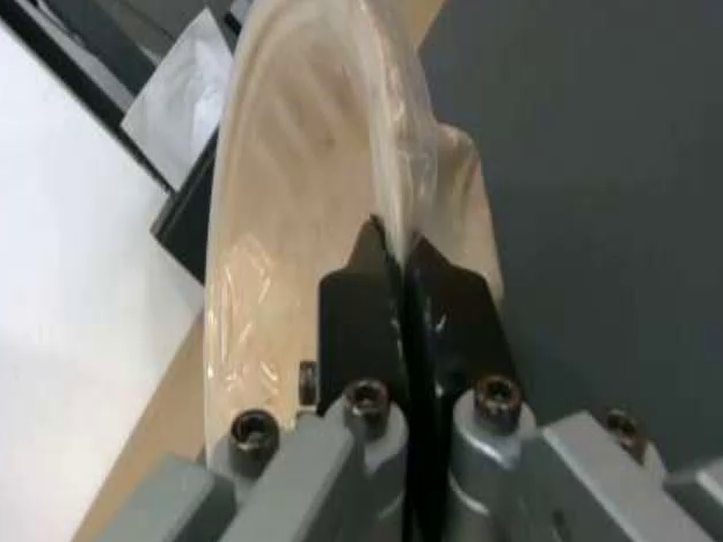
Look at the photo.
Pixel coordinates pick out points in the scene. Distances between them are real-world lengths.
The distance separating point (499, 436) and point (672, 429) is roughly 0.085 meters.
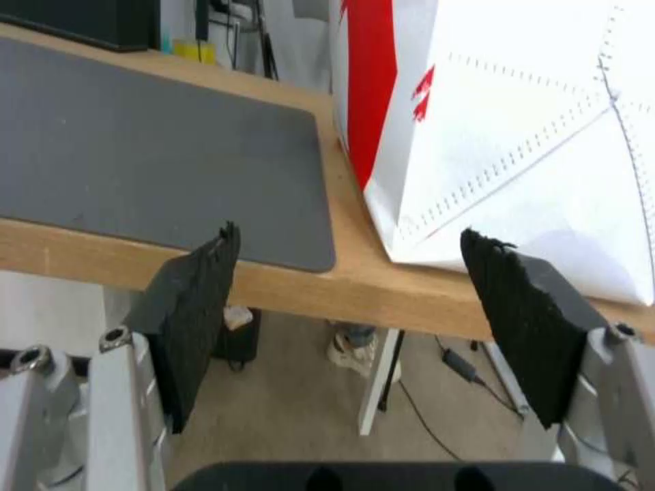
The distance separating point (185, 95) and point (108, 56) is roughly 0.241 meters.
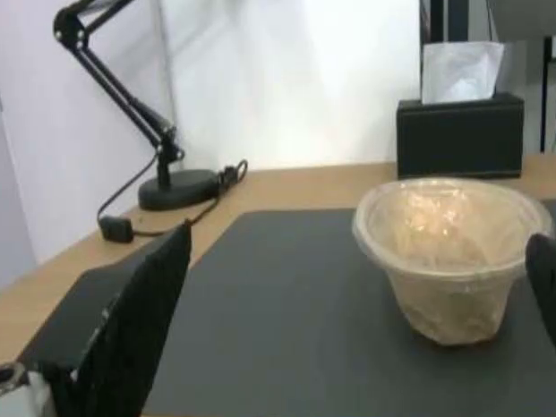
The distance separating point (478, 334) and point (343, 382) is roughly 0.103 meters.
